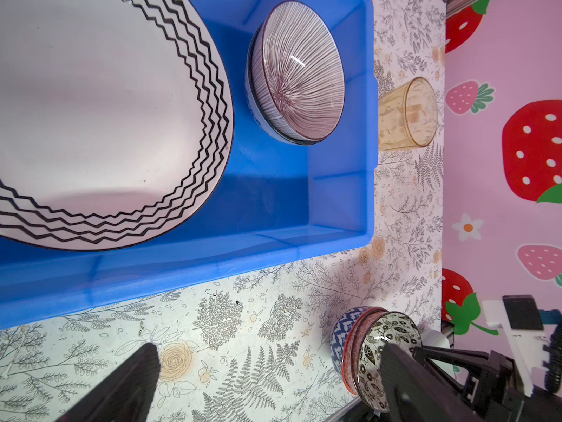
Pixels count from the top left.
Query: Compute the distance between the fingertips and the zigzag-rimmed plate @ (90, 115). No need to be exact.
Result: about 8 inches
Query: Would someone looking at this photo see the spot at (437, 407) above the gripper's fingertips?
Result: no
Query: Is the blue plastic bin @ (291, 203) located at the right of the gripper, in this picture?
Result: yes
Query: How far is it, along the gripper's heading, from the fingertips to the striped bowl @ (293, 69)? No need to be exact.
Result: about 9 inches
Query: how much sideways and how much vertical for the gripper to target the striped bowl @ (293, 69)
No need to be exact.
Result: right: 1 inch, up: 4 inches
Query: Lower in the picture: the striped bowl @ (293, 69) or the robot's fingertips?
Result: the robot's fingertips
